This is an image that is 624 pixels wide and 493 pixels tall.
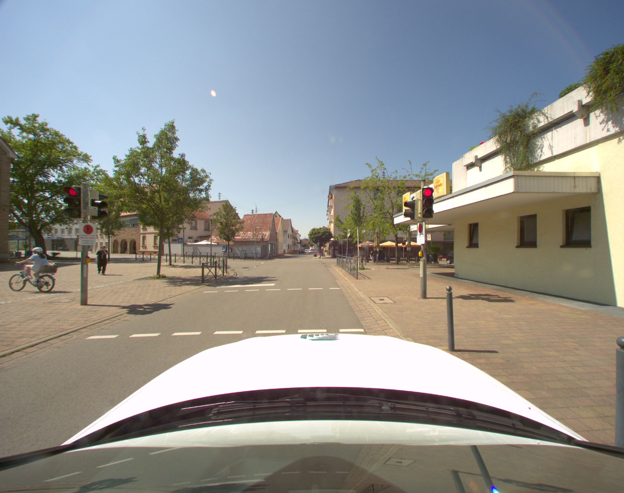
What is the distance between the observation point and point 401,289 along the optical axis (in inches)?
305

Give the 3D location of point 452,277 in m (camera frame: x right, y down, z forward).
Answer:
(6.03, 1.44, 10.36)

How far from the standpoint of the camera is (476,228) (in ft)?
32.3

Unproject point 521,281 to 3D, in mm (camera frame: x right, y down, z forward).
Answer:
(6600, 1148, 7512)

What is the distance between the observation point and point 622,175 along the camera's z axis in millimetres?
5145

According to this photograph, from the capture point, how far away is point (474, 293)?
22.7 feet

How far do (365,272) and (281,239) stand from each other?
37.0 meters

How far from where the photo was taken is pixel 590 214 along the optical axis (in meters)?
5.71

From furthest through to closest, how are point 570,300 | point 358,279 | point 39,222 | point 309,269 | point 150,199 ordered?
point 39,222
point 309,269
point 150,199
point 358,279
point 570,300

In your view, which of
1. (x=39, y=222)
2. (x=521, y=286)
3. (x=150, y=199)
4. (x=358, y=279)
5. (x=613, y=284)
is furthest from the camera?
(x=39, y=222)

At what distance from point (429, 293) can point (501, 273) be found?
3447 millimetres

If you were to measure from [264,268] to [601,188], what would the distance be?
17.6 metres

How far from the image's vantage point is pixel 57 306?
245 inches

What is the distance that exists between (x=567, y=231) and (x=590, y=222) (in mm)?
631

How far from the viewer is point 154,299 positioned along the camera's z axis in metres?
7.18

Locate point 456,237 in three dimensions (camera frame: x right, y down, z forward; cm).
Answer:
(644, -35, 1075)

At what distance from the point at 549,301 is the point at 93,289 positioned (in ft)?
46.9

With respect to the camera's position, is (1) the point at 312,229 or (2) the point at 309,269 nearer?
(2) the point at 309,269

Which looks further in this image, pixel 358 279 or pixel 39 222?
pixel 39 222

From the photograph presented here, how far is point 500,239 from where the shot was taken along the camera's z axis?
8297 millimetres

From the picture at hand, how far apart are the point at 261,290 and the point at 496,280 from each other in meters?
8.46

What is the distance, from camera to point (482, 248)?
9.13 metres
